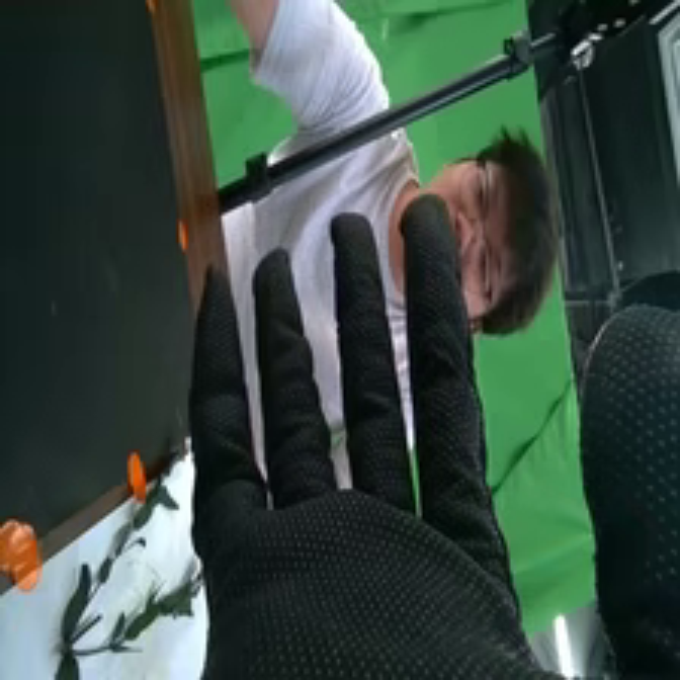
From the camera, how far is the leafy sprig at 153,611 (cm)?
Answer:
23.8 centimetres
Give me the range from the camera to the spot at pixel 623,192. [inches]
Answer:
108.8 inches
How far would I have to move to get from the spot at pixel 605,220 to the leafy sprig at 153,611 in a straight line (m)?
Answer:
3.537 metres
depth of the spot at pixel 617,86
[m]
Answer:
2.763 metres
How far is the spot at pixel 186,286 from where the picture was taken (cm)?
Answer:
35.3 centimetres
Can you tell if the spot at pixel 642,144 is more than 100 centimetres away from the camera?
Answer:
yep
